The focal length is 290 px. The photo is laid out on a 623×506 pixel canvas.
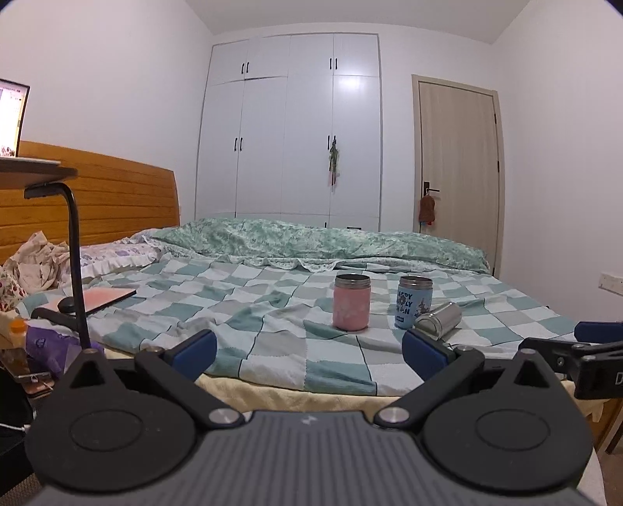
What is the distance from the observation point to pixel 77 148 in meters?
1.15

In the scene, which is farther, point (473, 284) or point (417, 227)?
point (417, 227)

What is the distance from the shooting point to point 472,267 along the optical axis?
4.135ft

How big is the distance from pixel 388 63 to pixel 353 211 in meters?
1.49

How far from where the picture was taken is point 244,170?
99.55 inches

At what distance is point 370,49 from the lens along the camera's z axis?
2.21 metres

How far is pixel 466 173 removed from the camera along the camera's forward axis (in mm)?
2276

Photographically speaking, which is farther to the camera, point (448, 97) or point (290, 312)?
point (448, 97)

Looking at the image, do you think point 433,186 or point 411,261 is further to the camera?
point 433,186

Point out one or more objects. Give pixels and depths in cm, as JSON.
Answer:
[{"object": "steel cup", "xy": [438, 321], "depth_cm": 53.1}]

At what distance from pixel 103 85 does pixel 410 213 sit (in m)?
2.54

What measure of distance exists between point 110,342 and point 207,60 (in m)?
3.05

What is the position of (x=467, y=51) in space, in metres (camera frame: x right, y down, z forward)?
(1.575, -2.097, 2.072)

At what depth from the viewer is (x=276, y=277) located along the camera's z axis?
3.591 ft

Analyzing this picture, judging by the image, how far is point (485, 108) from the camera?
7.069 feet

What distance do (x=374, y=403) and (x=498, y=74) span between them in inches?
127.03

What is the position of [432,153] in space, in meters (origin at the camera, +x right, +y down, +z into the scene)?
(1.062, -0.933, 2.294)

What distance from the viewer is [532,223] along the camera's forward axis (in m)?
1.85
